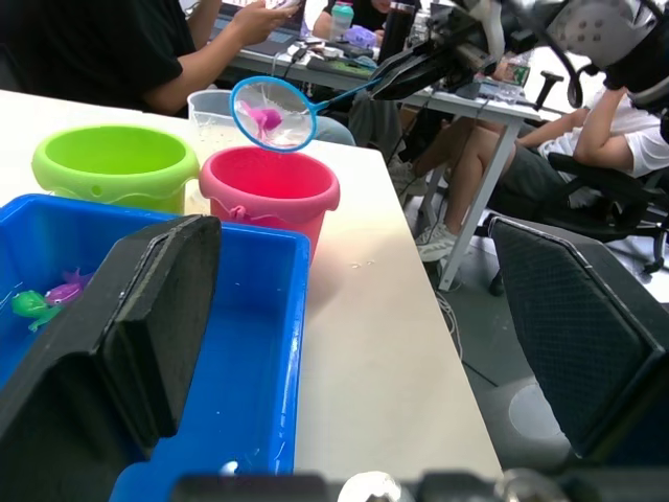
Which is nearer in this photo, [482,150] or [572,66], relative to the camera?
[572,66]

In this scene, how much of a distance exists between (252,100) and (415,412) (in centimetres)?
25.6

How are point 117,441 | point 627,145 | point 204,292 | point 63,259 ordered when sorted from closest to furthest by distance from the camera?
1. point 117,441
2. point 204,292
3. point 63,259
4. point 627,145

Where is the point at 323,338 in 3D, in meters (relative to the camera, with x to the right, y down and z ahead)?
(-0.009, 0.066, 0.311)

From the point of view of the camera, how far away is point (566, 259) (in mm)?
70

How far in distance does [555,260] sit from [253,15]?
1057mm

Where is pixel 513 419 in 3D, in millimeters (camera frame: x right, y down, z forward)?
(156, 148, 357)

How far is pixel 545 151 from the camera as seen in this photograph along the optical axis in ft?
5.14

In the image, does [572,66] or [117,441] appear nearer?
[117,441]

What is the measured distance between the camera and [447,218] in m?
1.52

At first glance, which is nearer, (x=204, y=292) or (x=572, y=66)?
(x=204, y=292)

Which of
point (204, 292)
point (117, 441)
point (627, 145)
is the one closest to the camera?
point (117, 441)

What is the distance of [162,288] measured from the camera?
2.42 inches

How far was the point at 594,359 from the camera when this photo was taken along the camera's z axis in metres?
0.06

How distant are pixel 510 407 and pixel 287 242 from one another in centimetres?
25.7

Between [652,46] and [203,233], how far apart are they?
0.38 metres

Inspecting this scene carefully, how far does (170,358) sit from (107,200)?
0.844ft

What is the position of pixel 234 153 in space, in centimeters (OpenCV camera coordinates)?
(-8.5, -8.2, 34.9)

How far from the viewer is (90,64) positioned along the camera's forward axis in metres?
0.80

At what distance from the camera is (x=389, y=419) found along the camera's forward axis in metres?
0.26

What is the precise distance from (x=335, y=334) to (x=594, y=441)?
0.26 meters

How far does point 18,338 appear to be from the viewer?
254 mm

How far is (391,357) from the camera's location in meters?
0.31
